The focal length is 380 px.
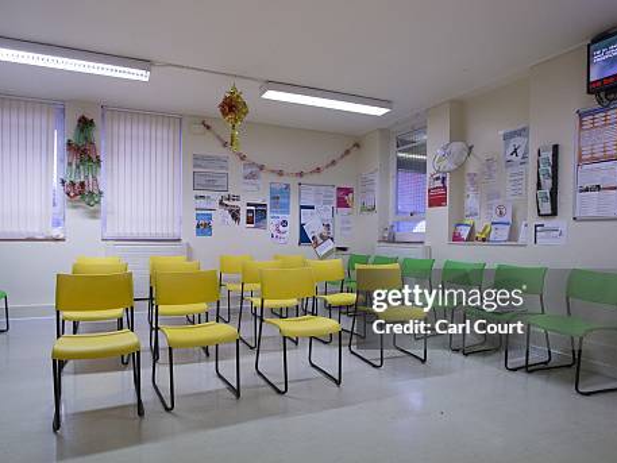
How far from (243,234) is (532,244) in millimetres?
3548

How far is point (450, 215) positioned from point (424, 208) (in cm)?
65

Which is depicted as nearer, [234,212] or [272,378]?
[272,378]

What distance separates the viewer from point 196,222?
528 centimetres

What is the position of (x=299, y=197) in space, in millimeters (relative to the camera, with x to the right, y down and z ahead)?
(-161, -522, 5925)

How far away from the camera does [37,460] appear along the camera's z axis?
1813 mm

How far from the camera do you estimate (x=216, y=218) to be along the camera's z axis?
540cm

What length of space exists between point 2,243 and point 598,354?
6.21 m

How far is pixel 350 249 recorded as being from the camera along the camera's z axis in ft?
20.6

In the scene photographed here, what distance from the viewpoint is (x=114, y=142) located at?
4.86 meters

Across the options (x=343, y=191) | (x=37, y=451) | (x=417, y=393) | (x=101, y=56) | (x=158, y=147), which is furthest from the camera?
(x=343, y=191)

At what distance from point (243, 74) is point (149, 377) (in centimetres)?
302

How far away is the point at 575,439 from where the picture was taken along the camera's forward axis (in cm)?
225

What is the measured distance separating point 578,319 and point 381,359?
5.20 ft

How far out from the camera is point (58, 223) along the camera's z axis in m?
4.64

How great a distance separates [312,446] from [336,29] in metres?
2.99

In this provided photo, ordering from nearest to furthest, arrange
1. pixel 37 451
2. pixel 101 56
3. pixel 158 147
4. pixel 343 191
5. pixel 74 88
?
pixel 37 451 → pixel 101 56 → pixel 74 88 → pixel 158 147 → pixel 343 191

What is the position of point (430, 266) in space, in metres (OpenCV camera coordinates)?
(1.35, 0.39, 4.42)

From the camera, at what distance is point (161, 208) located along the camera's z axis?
5134 millimetres

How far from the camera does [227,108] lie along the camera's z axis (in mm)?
3820

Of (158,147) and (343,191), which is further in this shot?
(343,191)

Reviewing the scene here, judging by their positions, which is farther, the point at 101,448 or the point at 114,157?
the point at 114,157

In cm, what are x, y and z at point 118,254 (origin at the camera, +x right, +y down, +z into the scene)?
(-246, 30, 478)
